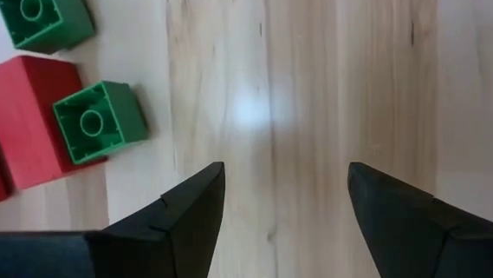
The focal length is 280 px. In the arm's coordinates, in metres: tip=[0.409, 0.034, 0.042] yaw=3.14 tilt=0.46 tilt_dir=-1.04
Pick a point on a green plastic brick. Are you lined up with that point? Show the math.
Green plastic brick: at (45, 14)
Going straight down, the gripper lands at: (300, 167)
Gap right in the image ≈ -0.121 m
Gap up in the image ≈ 0.077 m
Image right, in the arm's axes = (cos(yaw), sin(yaw)) = (cos(3.14), sin(3.14)) = (-1.000, 0.002)
Image up, in the arm's axes = (-sin(yaw), cos(yaw)) = (-0.002, -1.000)
Move = gap right · image right + gap up · image up = -0.121 · (-1.000, 0.002) + 0.077 · (-0.002, -1.000) = (0.121, -0.077) m
Target = tip + move = (0.409, 0.034) + (0.121, -0.077) = (0.530, -0.043) m
Distance to move = √(0.121² + (-0.077)²) = 0.143 m
Lined up (within 0.02 m)? 0.143 ≥ 0.02, so no
